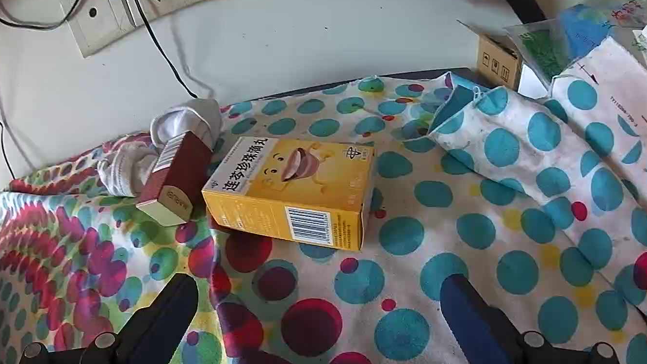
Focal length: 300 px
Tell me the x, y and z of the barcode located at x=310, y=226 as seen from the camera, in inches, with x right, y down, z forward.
(-0.2, 0.7, 5.8)
